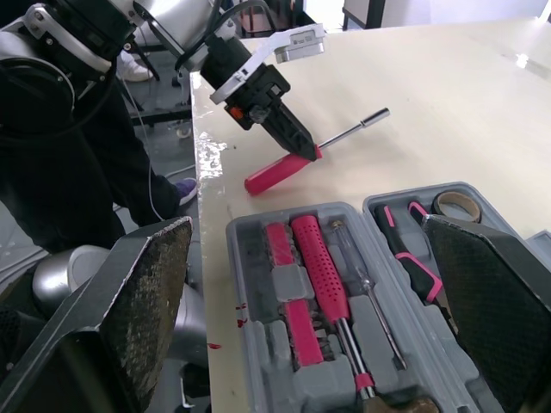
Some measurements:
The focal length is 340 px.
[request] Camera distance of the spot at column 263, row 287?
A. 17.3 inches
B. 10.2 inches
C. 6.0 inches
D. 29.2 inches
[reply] B
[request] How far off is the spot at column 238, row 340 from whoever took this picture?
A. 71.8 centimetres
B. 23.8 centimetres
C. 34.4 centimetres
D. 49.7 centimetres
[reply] B
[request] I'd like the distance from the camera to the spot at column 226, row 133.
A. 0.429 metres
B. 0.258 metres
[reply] A
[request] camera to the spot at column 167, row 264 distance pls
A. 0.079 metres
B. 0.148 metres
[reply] A
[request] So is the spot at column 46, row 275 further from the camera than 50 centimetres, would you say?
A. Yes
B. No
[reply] B
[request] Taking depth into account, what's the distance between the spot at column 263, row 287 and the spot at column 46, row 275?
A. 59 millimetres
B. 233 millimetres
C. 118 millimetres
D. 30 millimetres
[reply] B
